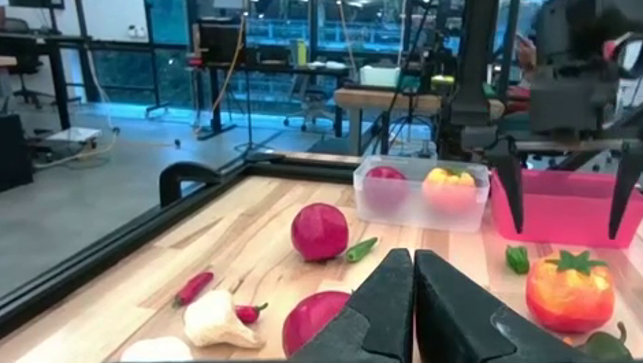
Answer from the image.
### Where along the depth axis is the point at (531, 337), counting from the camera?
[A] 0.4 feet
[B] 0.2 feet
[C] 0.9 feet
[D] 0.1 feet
B

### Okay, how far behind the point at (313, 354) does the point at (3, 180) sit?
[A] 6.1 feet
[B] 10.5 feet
B

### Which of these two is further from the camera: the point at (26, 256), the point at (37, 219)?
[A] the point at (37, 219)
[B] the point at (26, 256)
A

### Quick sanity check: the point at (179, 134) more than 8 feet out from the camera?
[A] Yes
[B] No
A

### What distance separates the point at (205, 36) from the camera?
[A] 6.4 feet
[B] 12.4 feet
B

